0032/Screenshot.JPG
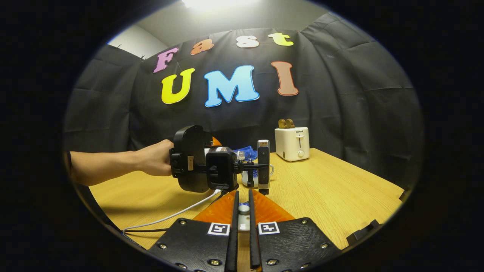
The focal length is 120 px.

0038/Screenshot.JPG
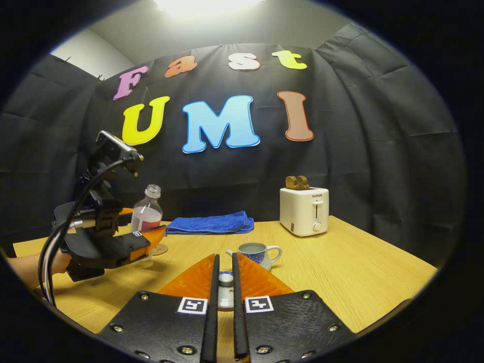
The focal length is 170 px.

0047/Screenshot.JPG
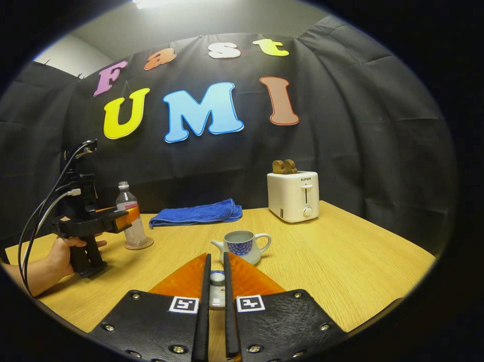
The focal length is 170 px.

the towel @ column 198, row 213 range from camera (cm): 56.4
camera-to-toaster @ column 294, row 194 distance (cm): 44.3
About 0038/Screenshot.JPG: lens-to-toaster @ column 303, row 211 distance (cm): 44.6
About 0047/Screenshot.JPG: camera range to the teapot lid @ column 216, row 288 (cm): 8.6
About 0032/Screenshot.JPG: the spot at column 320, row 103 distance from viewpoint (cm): 64.6
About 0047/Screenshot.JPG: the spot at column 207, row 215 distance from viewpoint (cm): 54.5
